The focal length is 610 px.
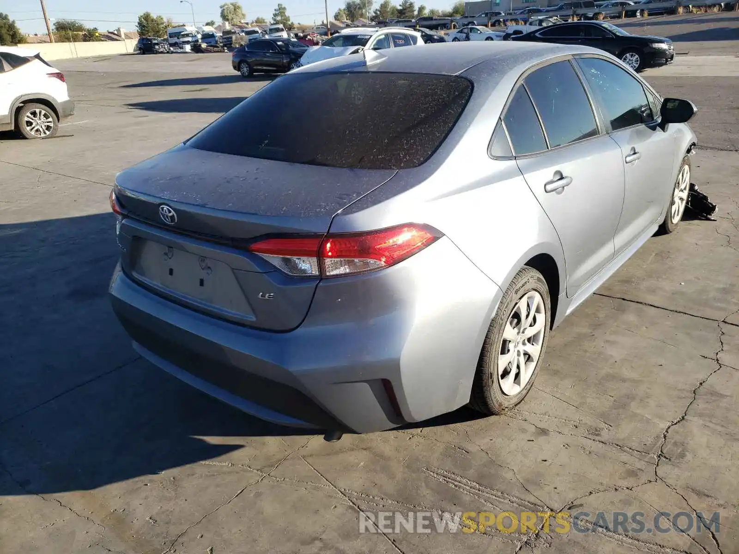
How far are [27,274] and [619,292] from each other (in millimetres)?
4644

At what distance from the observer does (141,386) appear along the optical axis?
3.44 meters

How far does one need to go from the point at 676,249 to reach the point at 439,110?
128 inches

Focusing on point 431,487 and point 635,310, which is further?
point 635,310

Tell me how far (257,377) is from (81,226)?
182 inches

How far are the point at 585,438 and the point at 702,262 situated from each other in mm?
2649

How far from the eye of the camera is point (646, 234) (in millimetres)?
4516

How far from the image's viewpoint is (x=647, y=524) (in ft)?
7.83

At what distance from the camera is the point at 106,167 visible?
29.2ft

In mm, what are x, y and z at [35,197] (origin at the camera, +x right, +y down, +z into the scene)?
(-4074, -971, 7422)

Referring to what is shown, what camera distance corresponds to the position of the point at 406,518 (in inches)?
97.0

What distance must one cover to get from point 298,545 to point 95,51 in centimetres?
6536

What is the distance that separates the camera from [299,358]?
2.24 m

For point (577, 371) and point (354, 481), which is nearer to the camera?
point (354, 481)

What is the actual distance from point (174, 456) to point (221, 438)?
23 cm

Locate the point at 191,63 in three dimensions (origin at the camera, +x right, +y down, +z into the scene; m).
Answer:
(-10.46, -12.61, 35.84)

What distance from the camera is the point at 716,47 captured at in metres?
26.2

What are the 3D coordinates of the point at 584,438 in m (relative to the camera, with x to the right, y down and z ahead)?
(1.02, 0.76, 2.87)

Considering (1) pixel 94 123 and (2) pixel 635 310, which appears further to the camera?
(1) pixel 94 123

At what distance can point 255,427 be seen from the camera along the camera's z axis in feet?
10.1

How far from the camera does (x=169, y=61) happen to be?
38.8 meters

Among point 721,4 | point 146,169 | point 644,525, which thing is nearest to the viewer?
point 644,525

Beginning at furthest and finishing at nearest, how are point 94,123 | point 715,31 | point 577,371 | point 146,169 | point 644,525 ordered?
point 715,31, point 94,123, point 577,371, point 146,169, point 644,525
